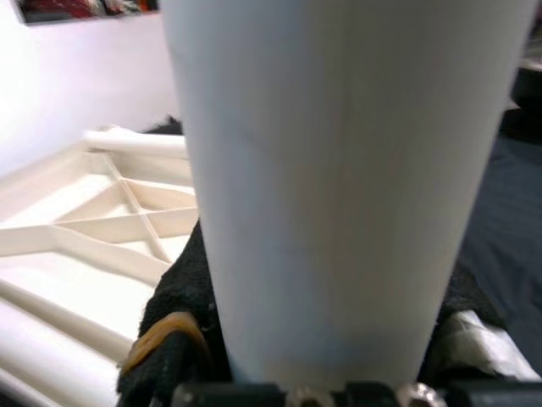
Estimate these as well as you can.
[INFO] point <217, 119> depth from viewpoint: 2.1 inches.
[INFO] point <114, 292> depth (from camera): 10.8 inches.
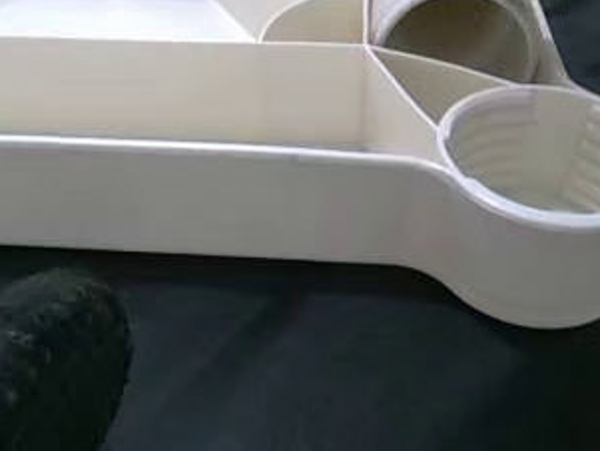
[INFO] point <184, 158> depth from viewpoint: 7.9 inches.
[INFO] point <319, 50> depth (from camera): 8.9 inches.
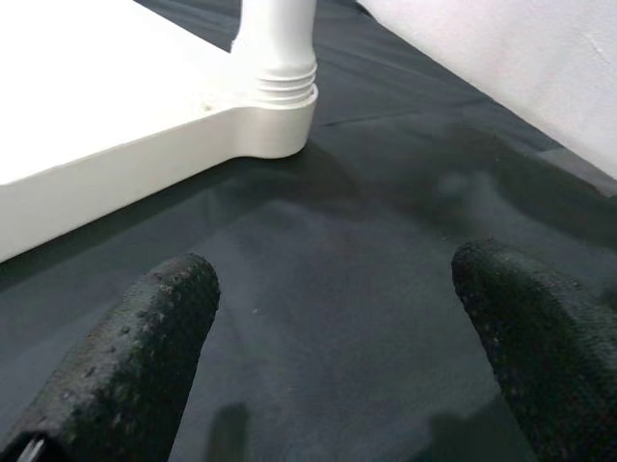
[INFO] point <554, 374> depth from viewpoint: 2.6 inches.
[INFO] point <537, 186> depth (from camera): 12.2 inches.
